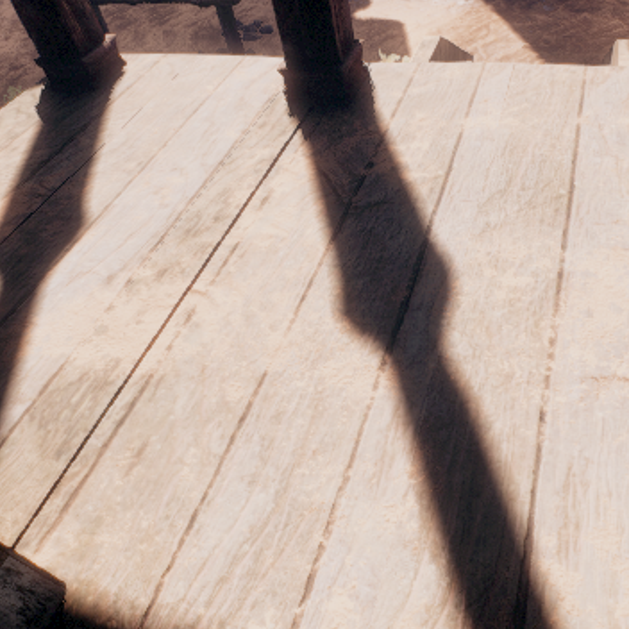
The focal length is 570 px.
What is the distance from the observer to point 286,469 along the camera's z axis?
1689mm

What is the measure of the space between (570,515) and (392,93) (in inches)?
87.5

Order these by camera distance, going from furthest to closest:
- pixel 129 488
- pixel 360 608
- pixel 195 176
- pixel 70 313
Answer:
pixel 195 176
pixel 70 313
pixel 129 488
pixel 360 608

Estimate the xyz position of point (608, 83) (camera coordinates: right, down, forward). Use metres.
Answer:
(1.46, -1.15, 2.60)

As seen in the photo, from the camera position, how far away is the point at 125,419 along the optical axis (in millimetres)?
1924

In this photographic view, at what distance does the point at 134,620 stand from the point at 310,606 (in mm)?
434

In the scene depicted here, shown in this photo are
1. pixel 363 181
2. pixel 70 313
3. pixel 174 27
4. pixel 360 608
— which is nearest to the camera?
pixel 360 608

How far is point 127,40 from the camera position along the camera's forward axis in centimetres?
644

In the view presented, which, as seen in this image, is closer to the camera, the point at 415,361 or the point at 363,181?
the point at 415,361

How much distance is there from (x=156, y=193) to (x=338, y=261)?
1.03 m

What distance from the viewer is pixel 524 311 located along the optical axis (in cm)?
186

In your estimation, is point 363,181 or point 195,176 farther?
point 195,176

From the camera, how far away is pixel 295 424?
1772mm

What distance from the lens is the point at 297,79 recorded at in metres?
2.89

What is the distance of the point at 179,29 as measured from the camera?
6.42 metres

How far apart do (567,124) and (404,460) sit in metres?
1.76

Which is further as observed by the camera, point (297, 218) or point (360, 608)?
point (297, 218)

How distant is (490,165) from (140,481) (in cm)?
179

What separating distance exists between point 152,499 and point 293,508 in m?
0.42

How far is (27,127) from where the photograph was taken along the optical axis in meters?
3.33

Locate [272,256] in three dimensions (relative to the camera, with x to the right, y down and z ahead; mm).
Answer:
(-161, -241, 2275)

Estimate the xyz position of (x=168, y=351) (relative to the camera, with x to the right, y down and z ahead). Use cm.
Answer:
(-50, 11, 207)

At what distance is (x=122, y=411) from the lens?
1944 mm
